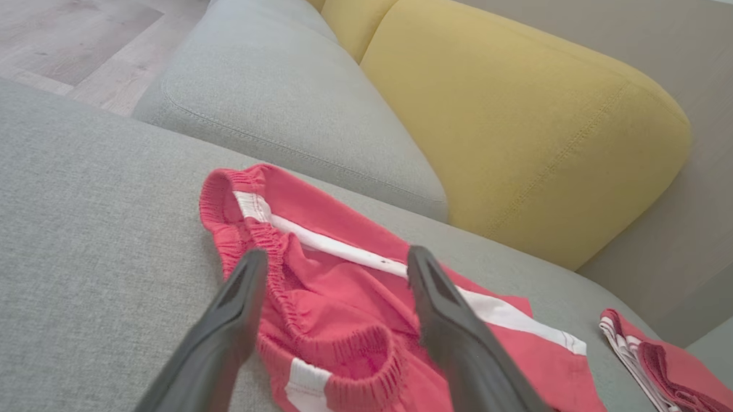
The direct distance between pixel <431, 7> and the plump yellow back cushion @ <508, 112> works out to 646 millimetres.
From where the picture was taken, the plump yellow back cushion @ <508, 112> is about 719 millimetres away.
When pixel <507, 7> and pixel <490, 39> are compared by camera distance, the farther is pixel <507, 7>.
